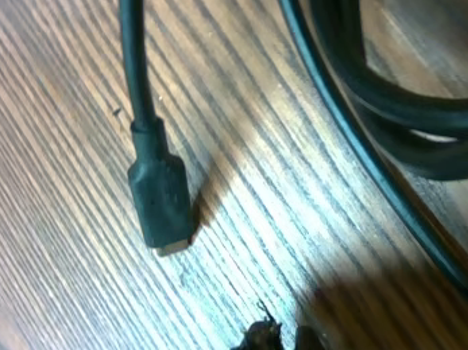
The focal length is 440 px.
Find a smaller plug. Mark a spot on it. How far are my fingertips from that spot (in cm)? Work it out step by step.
Where the fingertips would meet: pixel (290, 346), depth ≈ 9.5 cm
Smaller plug: pixel (155, 172), depth ≈ 10.5 cm
Ahead = object depth - fingertip depth = 10.5 - 9.5 = 1.0 cm
Right of the fingertips ≈ -3.2 cm
Down from the fingertips ≈ -3.8 cm
Straight-line distance = √(ahead² + right² + down²) = √(1.0² + (-3.2)² + (-3.8)²) = 5.1 cm
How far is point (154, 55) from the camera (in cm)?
11.3
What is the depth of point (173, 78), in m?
0.11
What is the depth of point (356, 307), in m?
0.10
